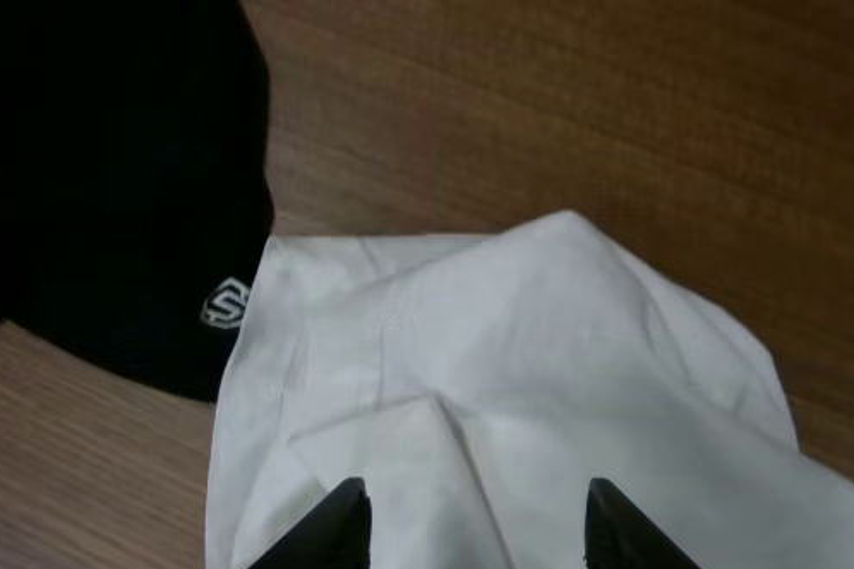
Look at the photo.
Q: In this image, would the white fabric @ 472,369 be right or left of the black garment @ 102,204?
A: right
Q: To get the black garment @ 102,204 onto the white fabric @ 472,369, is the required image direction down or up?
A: down
